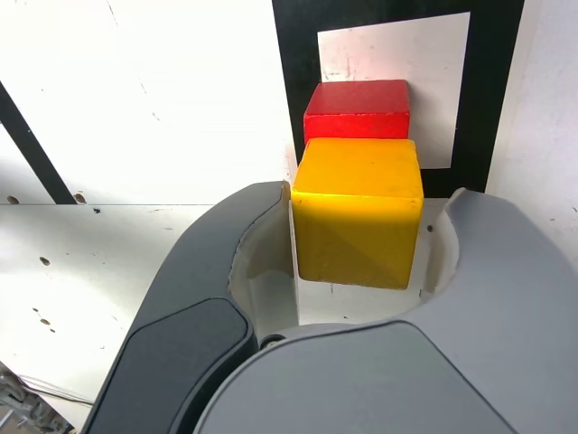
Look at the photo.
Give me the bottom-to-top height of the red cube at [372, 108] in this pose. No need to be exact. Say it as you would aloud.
forty-one millimetres
